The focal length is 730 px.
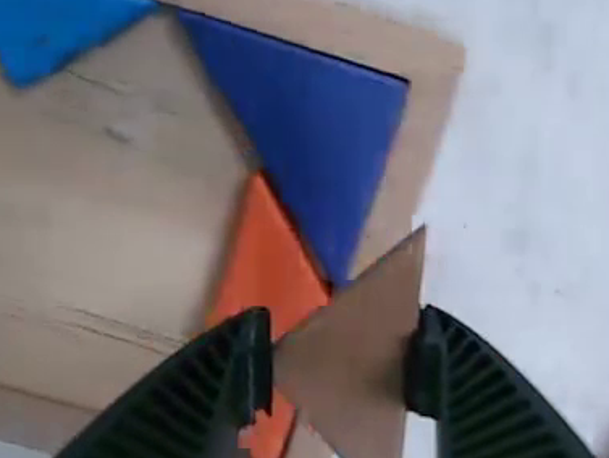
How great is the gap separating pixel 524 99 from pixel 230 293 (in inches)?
3.04

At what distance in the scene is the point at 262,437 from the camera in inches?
6.97

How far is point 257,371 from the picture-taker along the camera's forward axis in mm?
120

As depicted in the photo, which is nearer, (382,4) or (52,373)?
(382,4)

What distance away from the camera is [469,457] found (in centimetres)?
9.0

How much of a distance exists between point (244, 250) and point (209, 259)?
0.49 inches

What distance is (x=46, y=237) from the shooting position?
0.172 m

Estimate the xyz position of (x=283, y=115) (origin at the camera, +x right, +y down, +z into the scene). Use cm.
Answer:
(-0.4, -2.3, 15.2)

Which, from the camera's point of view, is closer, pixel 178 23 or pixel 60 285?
pixel 178 23

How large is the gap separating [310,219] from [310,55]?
0.035 metres

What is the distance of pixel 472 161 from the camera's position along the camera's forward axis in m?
0.158

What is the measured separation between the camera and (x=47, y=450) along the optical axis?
189 mm

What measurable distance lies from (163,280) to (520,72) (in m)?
0.093

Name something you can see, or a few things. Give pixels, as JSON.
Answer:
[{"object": "brown triangle", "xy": [359, 392]}]

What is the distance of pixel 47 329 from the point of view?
180 millimetres

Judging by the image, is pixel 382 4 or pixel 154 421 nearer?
pixel 154 421

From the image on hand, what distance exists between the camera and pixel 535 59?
15.0 centimetres

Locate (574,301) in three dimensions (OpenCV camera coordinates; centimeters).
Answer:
(6.3, 1.7, 16.7)
